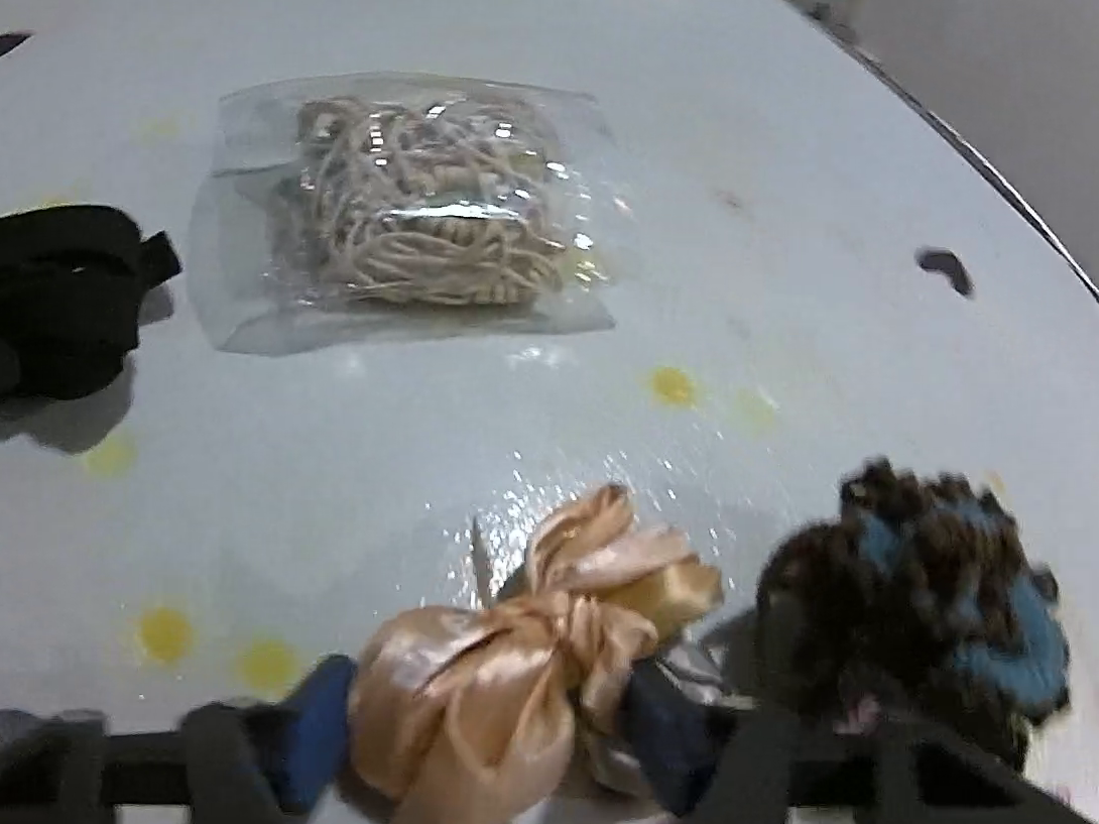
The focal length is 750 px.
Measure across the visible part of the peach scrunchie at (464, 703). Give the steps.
Physical size: about 7.8 cm
Edges: (362, 778), (696, 556)
Apparent size = sqrt((696 - 362)^2 + (778 - 556)^2) = 401 px
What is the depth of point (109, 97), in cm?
25.5
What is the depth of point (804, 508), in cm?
21.0
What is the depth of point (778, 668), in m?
0.179
